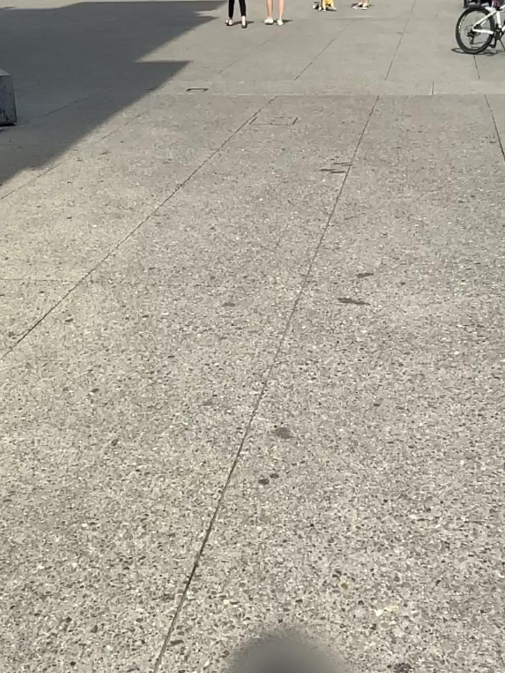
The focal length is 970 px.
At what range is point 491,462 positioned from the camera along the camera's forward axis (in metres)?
3.15

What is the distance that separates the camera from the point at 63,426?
3471 mm

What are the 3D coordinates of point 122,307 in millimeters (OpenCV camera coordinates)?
(-611, -135, 4566)

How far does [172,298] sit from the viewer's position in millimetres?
4643

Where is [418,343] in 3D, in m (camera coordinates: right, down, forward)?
(0.70, 0.03, 4.08)

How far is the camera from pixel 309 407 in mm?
3556

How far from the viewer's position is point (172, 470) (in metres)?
3.15

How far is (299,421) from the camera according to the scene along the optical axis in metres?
3.45

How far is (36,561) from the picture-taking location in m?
2.68

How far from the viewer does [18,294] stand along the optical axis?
477cm

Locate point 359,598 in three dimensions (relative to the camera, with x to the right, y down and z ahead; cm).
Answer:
(28, 68, 251)

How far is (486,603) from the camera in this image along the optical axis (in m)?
2.47
